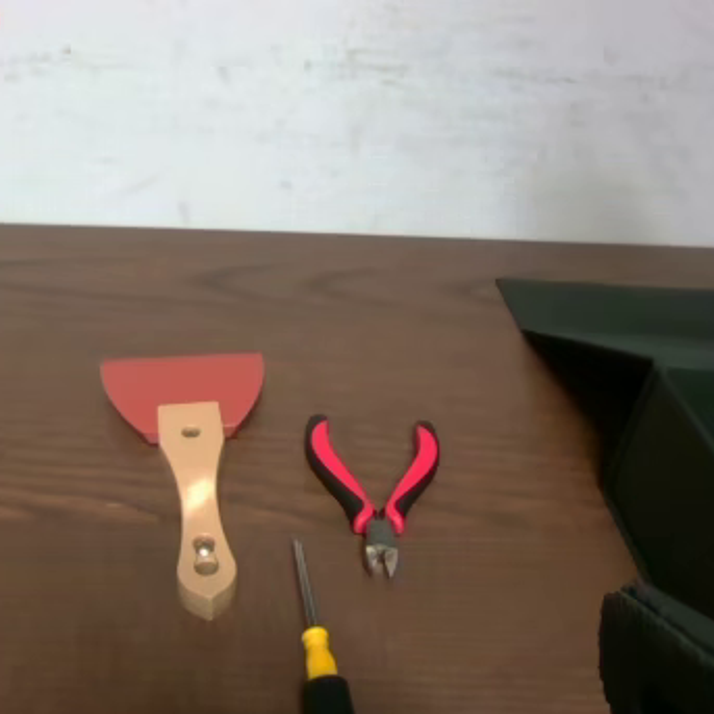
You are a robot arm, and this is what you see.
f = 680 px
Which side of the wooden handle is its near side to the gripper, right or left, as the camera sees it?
Right
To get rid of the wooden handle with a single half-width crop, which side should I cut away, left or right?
Left
